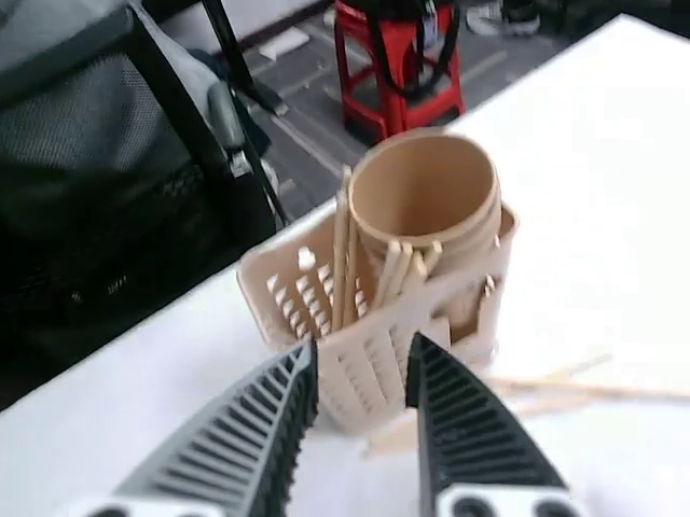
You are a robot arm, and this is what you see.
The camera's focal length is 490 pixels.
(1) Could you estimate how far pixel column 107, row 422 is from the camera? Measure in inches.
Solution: 16.4 in.
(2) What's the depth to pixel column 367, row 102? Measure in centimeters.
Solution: 172.1 cm.
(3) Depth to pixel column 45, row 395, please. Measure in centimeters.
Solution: 44.4 cm.
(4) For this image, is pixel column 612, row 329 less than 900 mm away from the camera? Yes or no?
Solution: Yes.
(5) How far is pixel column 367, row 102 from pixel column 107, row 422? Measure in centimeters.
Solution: 150.3 cm.
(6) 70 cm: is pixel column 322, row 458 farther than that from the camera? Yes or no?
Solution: No.
